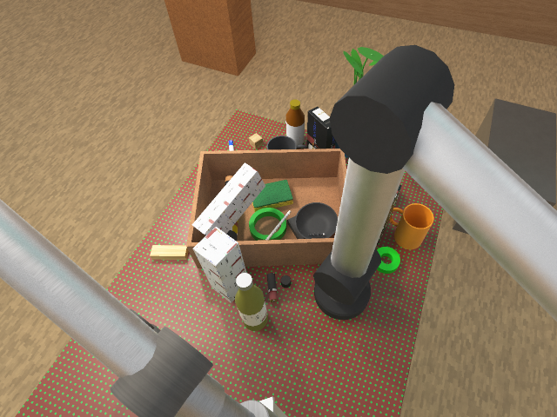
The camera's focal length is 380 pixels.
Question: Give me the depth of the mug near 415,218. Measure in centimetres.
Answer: Its depth is about 100.8cm.

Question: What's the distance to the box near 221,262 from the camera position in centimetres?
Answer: Close to 78.8cm.

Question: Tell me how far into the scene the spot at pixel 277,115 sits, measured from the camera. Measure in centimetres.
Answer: Estimated at 269.4cm.

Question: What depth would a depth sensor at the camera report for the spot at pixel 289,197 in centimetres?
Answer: Around 108.4cm.

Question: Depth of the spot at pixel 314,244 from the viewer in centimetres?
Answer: I'd estimate 90.7cm.

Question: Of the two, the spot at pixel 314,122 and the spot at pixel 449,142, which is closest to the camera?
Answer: Should be the spot at pixel 449,142.

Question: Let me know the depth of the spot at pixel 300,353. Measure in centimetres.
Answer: Close to 87.3cm.

